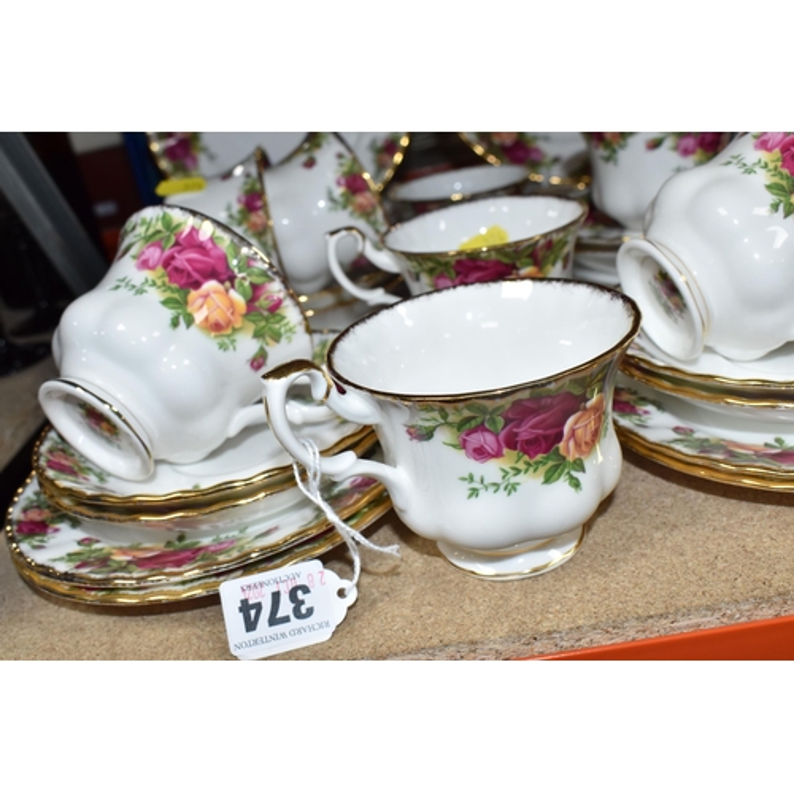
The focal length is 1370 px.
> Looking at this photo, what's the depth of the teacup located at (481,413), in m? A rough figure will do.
0.41 metres.
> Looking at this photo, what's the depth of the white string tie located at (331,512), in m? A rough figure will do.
0.43 metres.
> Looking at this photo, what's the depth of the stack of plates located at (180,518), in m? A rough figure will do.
0.46 metres.
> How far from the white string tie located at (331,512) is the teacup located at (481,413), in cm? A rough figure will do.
6 centimetres.
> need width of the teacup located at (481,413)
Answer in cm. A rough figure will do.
11 centimetres.
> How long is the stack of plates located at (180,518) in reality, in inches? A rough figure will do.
5 inches.
